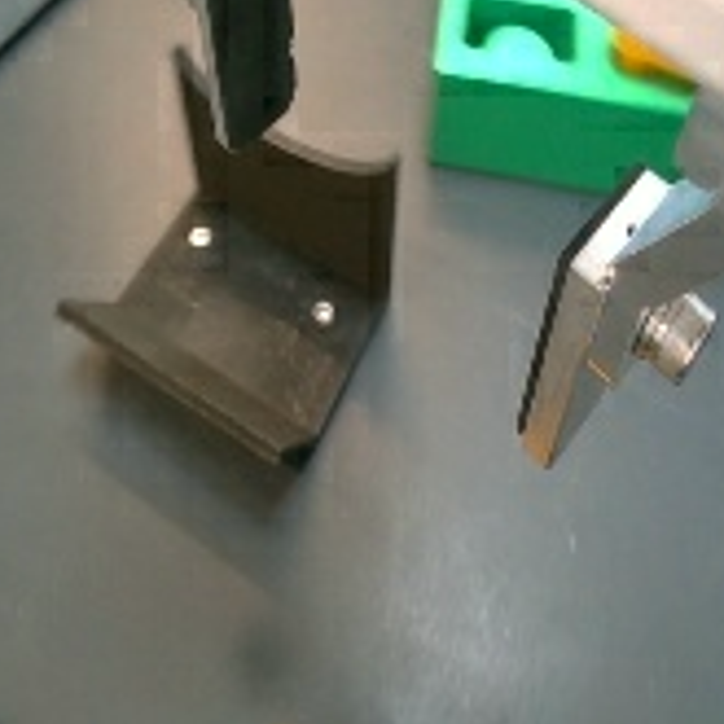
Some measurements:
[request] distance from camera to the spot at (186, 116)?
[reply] 349 mm
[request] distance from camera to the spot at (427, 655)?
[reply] 279 mm
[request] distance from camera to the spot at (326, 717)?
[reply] 268 mm
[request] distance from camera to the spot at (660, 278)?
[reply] 103 mm
